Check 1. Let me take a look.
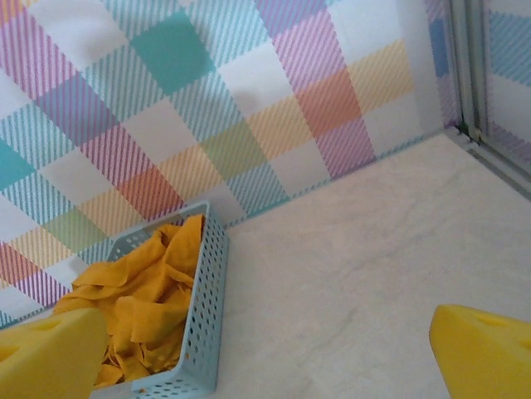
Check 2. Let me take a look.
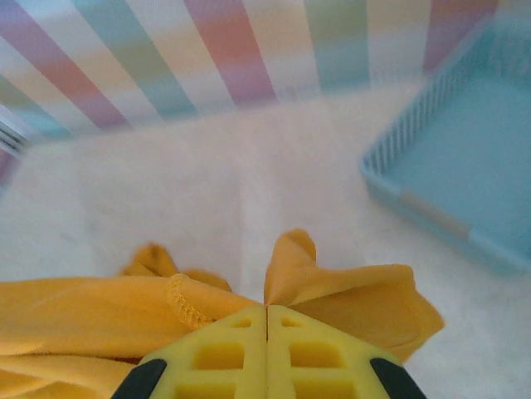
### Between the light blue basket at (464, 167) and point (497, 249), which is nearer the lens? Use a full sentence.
In the comparison between point (497, 249) and the light blue basket at (464, 167), the closer to the camera is point (497, 249).

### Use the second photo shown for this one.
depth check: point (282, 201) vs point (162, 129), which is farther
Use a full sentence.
Out of point (282, 201) and point (162, 129), the one further from the camera is point (162, 129).

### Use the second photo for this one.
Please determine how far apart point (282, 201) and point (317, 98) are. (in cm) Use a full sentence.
Taking depth into account, point (282, 201) and point (317, 98) are 21.6 centimeters apart.

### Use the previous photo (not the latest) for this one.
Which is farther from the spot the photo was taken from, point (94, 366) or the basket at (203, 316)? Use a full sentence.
Of point (94, 366) and the basket at (203, 316), the one with the larger depth is the basket at (203, 316).

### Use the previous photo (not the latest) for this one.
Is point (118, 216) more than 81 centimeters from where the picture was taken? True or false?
False.

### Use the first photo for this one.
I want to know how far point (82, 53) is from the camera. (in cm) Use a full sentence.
The depth of point (82, 53) is 44.6 centimeters.

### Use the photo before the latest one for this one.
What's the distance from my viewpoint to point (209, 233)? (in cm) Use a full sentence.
The estimated depth of point (209, 233) from the camera is 50.8 centimeters.

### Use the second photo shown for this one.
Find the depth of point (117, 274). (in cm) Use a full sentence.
Measured from the camera, point (117, 274) is 53.7 centimeters away.

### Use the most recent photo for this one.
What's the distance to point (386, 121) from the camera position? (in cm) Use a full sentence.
Point (386, 121) has a depth from the camera of 52.4 centimeters.

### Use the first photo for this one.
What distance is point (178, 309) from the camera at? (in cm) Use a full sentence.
Point (178, 309) lies at roughly 41.2 centimeters from the camera.

